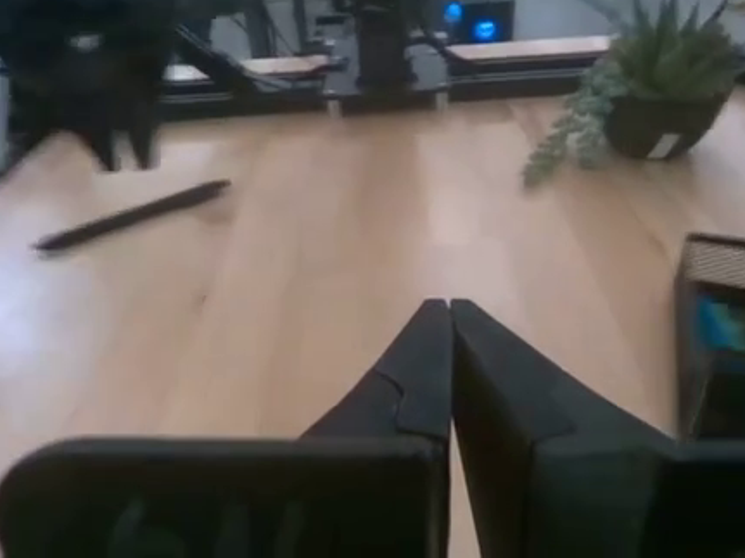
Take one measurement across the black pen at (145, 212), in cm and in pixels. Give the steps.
Real size ≈ 14.2 cm
Endpoints: (38, 250), (229, 184)
Size in pixels = √((229 - 38)² + (250 - 184)²) = 202 px
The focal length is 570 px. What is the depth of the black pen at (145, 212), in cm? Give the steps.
Distance from the camera = focal length · real size / size in pixels = 570 · 14.2 / 202 = 40.1 cm
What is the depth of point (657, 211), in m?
0.391
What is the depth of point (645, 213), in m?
0.390
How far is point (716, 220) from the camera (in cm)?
37.9
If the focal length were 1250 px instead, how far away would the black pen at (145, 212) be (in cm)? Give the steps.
Distance from the camera = focal length · real size / size in pixels = 1250 · 14.2 / 202 = 87.9 cm
